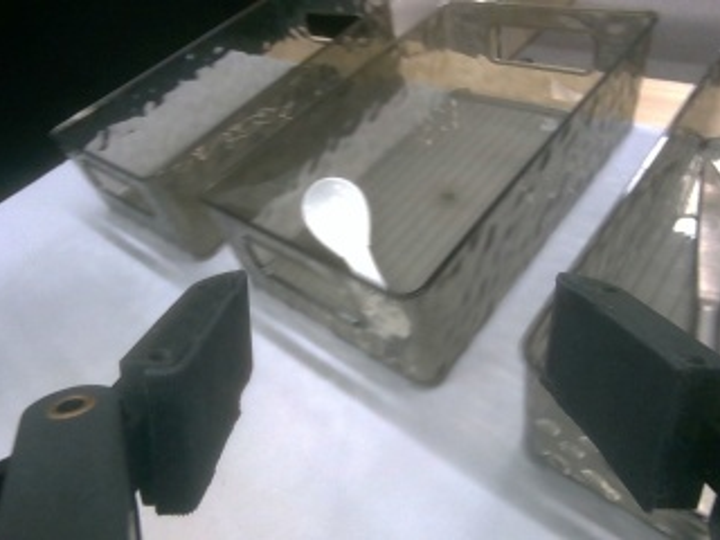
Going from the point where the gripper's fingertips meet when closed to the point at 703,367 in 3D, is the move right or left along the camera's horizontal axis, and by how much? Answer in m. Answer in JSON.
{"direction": "right", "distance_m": 0.038}

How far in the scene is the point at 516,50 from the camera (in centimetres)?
37.5

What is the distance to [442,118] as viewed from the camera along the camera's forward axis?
40.4 cm

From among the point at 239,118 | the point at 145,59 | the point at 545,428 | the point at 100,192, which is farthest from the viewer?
the point at 145,59

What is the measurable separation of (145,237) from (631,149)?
363 mm

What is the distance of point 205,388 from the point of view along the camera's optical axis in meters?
0.072

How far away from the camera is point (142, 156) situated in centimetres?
43.9

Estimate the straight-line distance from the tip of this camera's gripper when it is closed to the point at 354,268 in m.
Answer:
0.178

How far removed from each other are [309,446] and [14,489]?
0.662ft

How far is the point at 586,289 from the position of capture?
0.089 meters

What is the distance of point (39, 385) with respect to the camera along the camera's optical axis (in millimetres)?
303

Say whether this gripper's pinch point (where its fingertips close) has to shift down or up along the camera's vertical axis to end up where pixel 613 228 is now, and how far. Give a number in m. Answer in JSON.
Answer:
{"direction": "up", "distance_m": 0.024}

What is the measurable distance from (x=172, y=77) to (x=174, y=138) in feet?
0.177

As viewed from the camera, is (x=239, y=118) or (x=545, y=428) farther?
(x=239, y=118)

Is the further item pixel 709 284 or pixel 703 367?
pixel 709 284

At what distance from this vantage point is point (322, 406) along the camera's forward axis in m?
0.253

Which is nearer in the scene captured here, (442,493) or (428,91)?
(442,493)

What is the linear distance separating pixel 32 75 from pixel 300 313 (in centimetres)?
41.3

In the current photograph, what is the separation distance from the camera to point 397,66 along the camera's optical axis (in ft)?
1.176

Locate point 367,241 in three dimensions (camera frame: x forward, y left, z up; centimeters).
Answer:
(30.5, -0.5, 1.8)

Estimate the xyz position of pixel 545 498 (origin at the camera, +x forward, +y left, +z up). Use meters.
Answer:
(0.203, -0.077, -0.095)

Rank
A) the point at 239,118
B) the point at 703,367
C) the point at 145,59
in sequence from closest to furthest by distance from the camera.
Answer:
the point at 703,367 < the point at 239,118 < the point at 145,59

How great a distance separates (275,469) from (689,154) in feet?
0.939

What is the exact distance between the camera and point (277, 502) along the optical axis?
0.738 ft

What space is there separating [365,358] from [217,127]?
7.18 inches

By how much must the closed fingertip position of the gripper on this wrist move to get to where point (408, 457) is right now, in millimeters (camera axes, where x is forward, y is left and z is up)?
(114, -15, -80)

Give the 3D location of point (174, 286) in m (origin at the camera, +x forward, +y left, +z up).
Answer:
(0.340, 0.130, -0.012)
